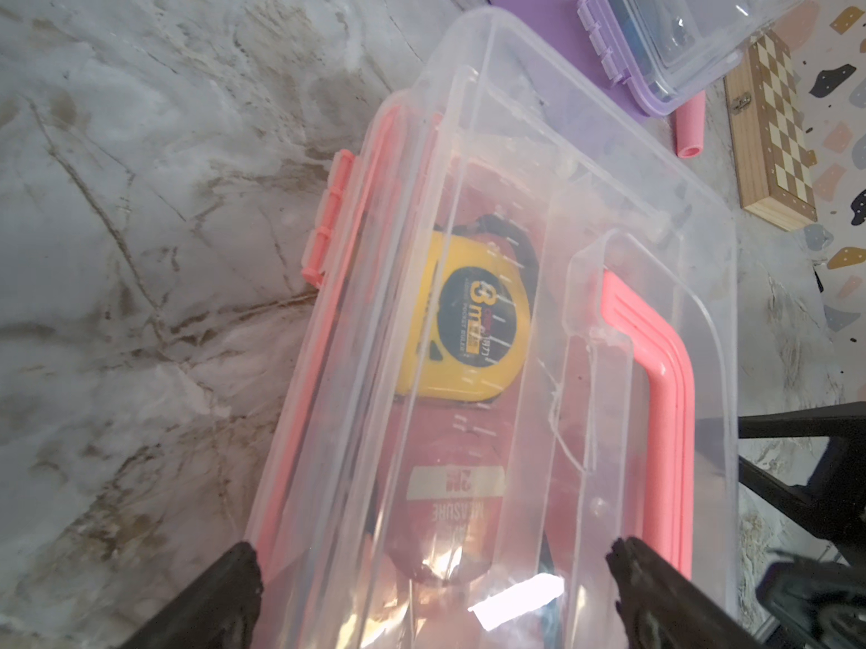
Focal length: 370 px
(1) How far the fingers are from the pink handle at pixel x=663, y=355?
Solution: Around 9.4 cm to the pink handle at pixel x=663, y=355.
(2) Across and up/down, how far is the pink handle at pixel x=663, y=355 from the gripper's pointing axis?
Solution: In the end effector's frame, pointing the fingers straight at the pink handle at pixel x=663, y=355 calls for a shift of 7.5 cm right and 2.9 cm up.
